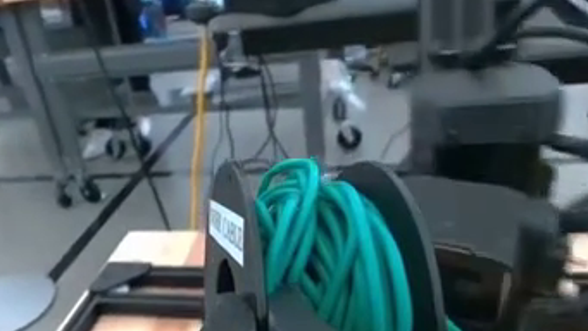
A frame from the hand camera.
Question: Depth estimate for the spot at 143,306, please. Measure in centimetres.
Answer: Close to 59.8 cm.

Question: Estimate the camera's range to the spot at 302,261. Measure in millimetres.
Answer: The depth is 107 mm.

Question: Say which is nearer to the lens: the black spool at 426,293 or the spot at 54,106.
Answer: The black spool at 426,293, by the look of it.

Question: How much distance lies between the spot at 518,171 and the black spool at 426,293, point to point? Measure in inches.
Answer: Just about 6.9 in.

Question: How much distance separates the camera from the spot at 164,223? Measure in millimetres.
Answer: Its depth is about 2265 mm.

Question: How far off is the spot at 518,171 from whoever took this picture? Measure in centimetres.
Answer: The spot at 518,171 sits about 26.4 cm away.

